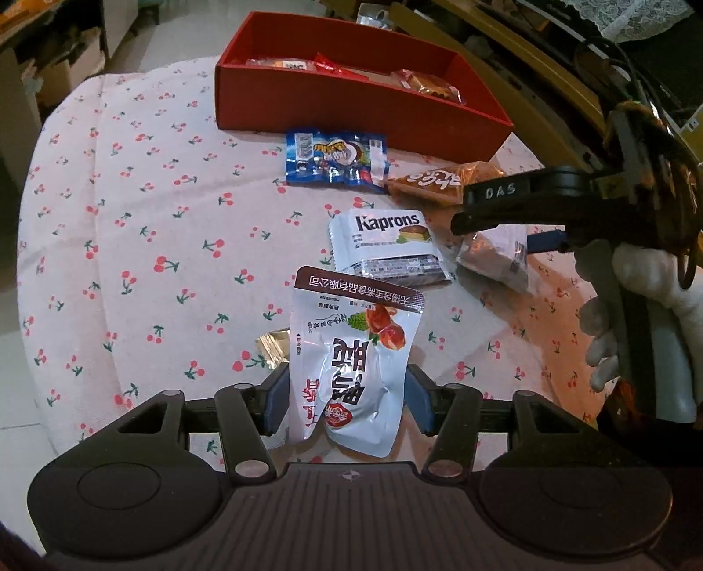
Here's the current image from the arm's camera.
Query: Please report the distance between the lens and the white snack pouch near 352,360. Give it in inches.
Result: Close to 6.0in.
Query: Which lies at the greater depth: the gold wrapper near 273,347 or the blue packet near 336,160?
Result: That would be the blue packet.
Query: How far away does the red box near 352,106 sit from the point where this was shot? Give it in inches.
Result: I'd estimate 9.9in.
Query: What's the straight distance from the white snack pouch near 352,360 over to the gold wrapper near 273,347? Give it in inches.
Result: The distance is about 2.2in.
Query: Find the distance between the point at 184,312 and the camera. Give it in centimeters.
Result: Approximately 18.3cm.
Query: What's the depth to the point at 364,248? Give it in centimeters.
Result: 21.7cm or so.
